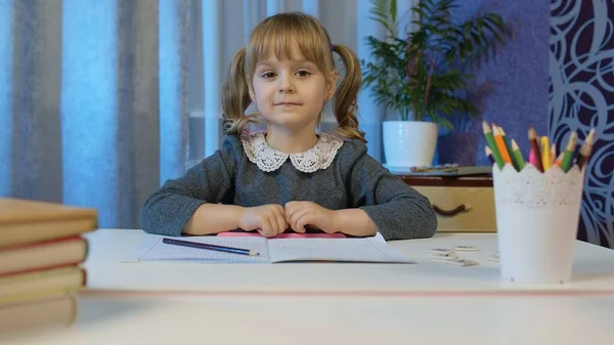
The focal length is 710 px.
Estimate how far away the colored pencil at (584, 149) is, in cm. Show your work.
Edges: (595, 131), (578, 166)
Physical size parallel to the image plane ≈ 4.2 cm
Size in the image = sqrt((595 - 578)^2 + (166 - 131)^2) = 39 px
Depth = focal length * physical size / size in the image = 710 * 4.2 / 39 = 76.5 cm
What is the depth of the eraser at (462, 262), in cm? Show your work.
Edges: (446, 260), (478, 263)
Physical size parallel to the image plane ≈ 4.3 cm
Size in the image = sqrt((478 - 446)^2 + (263 - 260)^2) = 32 px
Depth = focal length * physical size / size in the image = 710 * 4.3 / 32 = 95.4 cm
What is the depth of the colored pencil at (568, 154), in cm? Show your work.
Edges: (574, 131), (564, 171)
Physical size parallel to the image plane ≈ 4.4 cm
Size in the image = sqrt((574 - 564)^2 + (171 - 131)^2) = 41 px
Depth = focal length * physical size / size in the image = 710 * 4.4 / 41 = 76.2 cm
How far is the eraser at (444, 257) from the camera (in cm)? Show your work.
Edges: (431, 255), (459, 257)
Physical size parallel to the image plane ≈ 3.8 cm
Size in the image = sqrt((459 - 431)^2 + (257 - 255)^2) = 28 px
Depth = focal length * physical size / size in the image = 710 * 3.8 / 28 = 96.4 cm
